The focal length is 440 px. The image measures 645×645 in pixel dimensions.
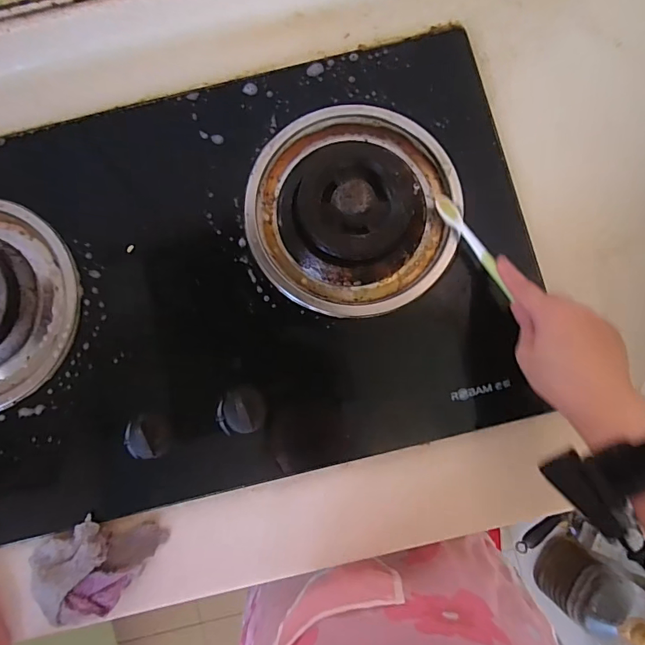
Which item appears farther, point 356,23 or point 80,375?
point 356,23

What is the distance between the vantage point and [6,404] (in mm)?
427

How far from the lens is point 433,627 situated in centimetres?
35.0

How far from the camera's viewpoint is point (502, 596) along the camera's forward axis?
43.1cm

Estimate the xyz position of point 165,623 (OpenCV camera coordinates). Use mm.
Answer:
(-469, 889, 1283)

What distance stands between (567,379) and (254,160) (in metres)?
0.35

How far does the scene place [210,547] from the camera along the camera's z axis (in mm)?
432

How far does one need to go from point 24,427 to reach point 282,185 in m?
0.36

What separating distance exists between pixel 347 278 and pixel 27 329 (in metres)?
0.34

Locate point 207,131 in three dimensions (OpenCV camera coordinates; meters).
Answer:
(-0.125, -0.205, 0.466)

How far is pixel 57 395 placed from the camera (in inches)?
17.09

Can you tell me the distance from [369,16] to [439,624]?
1.960 feet

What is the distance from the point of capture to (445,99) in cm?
48.6

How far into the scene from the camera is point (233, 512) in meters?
0.44

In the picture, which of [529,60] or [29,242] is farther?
[529,60]

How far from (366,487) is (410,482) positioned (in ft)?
0.15

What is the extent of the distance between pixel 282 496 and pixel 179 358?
17.8cm

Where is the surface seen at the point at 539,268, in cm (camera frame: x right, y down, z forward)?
(22.0, -5.5, 47.3)

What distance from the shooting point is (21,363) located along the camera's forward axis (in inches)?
17.34

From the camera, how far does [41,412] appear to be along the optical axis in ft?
1.42

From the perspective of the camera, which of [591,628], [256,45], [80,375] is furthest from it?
[591,628]

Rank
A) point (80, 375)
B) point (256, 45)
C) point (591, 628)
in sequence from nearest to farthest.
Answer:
point (80, 375)
point (256, 45)
point (591, 628)

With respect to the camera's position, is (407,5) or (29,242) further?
(407,5)
